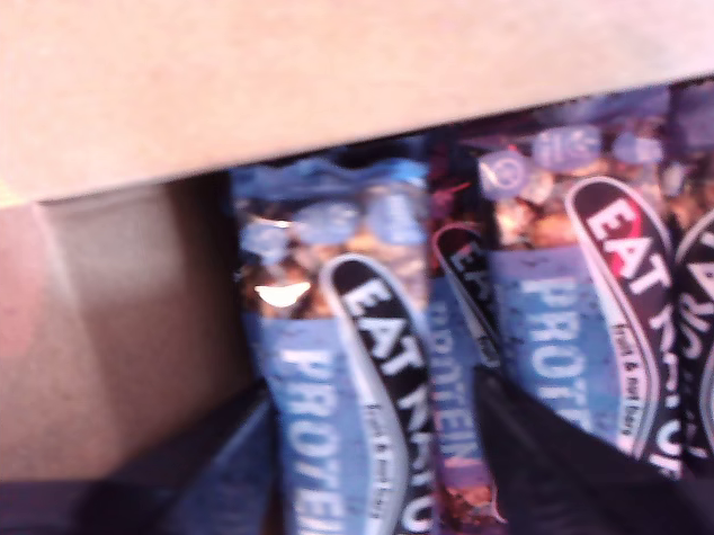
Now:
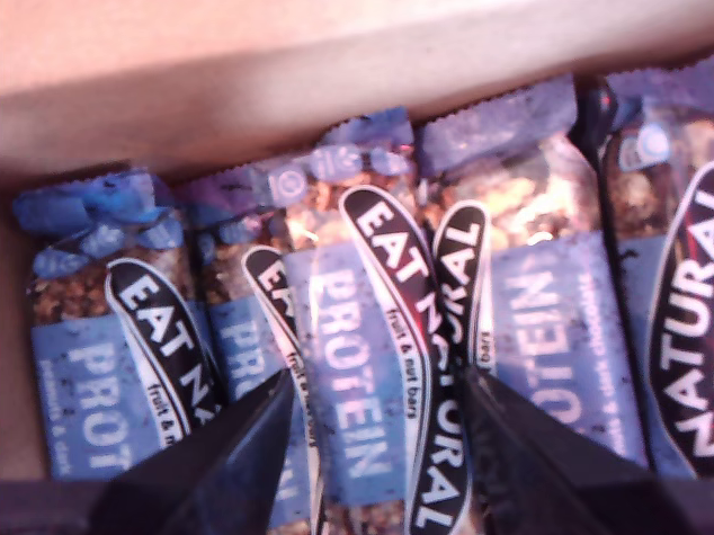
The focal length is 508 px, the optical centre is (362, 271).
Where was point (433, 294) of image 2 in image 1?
[670, 306]
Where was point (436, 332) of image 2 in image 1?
[669, 350]
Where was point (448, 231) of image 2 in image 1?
[705, 236]
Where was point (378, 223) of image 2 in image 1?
[615, 225]
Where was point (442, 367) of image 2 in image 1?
[670, 388]
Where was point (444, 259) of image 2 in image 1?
[692, 267]
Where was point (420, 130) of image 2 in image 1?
[678, 94]
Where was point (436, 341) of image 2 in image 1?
[667, 360]
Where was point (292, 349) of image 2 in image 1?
[484, 335]
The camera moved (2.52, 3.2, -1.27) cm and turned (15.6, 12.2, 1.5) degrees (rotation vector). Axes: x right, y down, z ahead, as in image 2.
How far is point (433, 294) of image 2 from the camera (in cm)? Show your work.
Same point in image 1: (670, 306)
Lens distortion: small
Corrected for the turn = (670, 306) rotated by (-15.6, -12.2, -1.5) degrees = (551, 434)
Shift in y = 434 − 294 = 140 px
Pixels from centre = 434 − 271 = 163 px
Depth = (focal length × move down − pixels from centre × move ahead) / shift = (508 × 3.2 − 163 × (-1.27)) / 140 = (1625.6 − (-207.01)) / 140 = 1832.61 / 140 = 13.1 cm
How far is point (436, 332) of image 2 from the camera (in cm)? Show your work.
Same point in image 1: (669, 350)
Lens distortion: small
Corrected for the turn = (669, 350) rotated by (-15.6, -12.2, -1.5) degrees = (557, 479)
Shift in y = 479 − 332 = 147 px
Pixels from centre = 479 − 271 = 208 px
Depth = (focal length × move down − pixels from centre × move ahead) / shift = (508 × 3.2 − 208 × (-1.27)) / 147 = (1625.6 − (-264.16)) / 147 = 1889.76 / 147 = 12.9 cm
